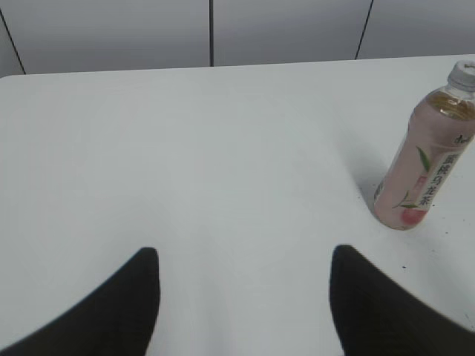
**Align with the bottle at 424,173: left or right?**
From what I can see, right.

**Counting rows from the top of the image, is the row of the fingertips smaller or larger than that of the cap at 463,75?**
The row number is larger for the fingertips.

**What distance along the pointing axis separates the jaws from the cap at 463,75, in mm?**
Approx. 250 mm.

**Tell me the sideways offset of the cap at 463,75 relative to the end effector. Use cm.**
20.5 cm to the right or so.

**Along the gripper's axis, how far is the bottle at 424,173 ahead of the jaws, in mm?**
About 271 mm along the axis.

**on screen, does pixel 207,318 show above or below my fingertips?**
Pixel 207,318 appears below the fingertips in the photo.

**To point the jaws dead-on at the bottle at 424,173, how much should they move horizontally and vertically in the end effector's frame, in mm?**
It's 197 mm to the right and 74 mm down.

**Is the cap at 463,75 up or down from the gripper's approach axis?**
To aim directly at the cap at 463,75, the end effector must shift, in its own frame, up.

